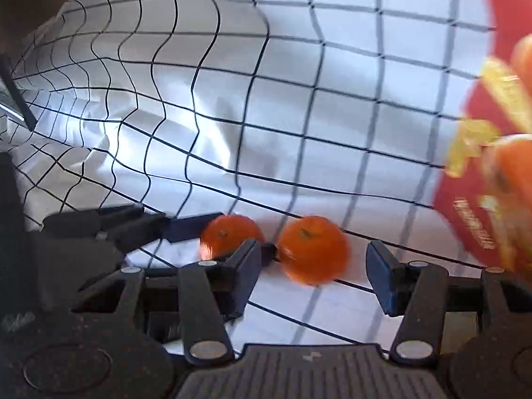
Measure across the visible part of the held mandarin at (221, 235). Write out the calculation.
True span ~ 4.4 cm
Opposite edges: (200, 243), (257, 224)
Span in the image = sqrt((257 - 200)**2 + (243 - 224)**2) = 60 px
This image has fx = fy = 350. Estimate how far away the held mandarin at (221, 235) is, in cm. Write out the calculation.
Distance = focal length * true span / span in the image = 350 * 4.4 / 60 = 25.7 cm
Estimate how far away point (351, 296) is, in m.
0.236
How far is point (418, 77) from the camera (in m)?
0.239
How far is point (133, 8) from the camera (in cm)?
29.6
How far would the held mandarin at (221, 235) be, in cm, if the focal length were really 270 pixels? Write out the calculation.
Distance = focal length * true span / span in the image = 270 * 4.4 / 60 = 19.8 cm
